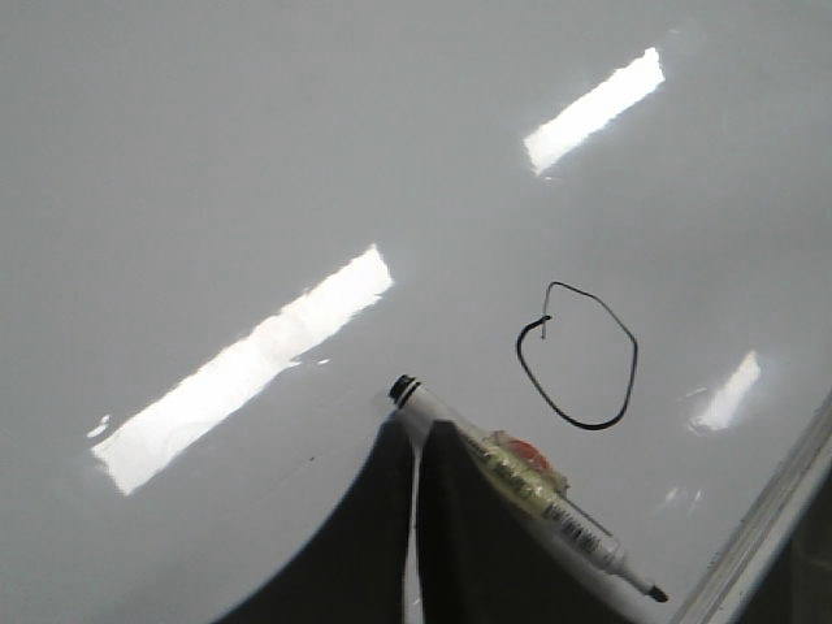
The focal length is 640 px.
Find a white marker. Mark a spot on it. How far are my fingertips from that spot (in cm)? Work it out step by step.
Where the fingertips would meet: pixel (414, 468), depth ≈ 11.6 cm
White marker: pixel (533, 493), depth ≈ 26.7 cm
Ahead = object depth − fingertip depth = 26.7 − 11.6 = 15.1 cm
Right of the fingertips ≈ 4.9 cm
Down from the fingertips ≈ 5.3 cm
Distance = √(ahead² + right² + down²) = √(15.1² + 4.9² + 5.3²) = 16.7 cm
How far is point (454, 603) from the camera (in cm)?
6.4
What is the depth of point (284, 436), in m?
0.283
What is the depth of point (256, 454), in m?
0.276
